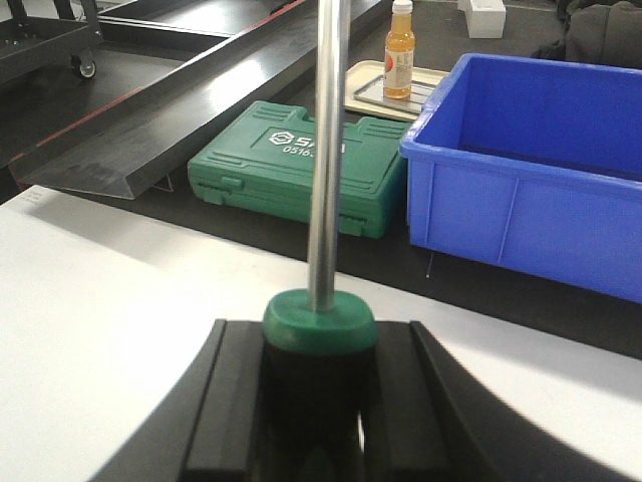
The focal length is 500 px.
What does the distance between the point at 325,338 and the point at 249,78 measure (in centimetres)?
118.5

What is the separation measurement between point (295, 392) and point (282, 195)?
0.67 meters

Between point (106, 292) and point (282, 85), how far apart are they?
1.929 feet

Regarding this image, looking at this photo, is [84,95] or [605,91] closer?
[605,91]

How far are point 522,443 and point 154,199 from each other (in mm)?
874

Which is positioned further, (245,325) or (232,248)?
(232,248)

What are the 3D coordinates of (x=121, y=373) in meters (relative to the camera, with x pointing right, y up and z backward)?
(-0.248, -0.186, -0.626)

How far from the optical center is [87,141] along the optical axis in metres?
1.01

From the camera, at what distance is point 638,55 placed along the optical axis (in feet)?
3.72

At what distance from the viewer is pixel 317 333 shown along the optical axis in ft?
0.34

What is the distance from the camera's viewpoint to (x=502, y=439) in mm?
72

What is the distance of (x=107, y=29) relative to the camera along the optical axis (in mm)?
1822

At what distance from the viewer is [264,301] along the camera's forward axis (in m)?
0.71

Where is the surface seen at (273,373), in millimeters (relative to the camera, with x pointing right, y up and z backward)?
(-10, -31, -104)

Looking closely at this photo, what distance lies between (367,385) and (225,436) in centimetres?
3.5

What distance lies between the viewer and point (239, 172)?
2.563 ft

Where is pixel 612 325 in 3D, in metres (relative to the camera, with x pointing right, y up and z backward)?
(0.363, -0.126, -0.623)

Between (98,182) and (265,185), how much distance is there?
0.29 metres

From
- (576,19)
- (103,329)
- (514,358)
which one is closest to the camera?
(514,358)

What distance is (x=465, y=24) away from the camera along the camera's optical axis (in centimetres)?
153.0

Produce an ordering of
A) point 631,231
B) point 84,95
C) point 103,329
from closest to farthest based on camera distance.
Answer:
point 631,231 → point 103,329 → point 84,95

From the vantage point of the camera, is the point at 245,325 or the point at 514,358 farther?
the point at 514,358

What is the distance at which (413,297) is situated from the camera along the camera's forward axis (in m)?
0.70
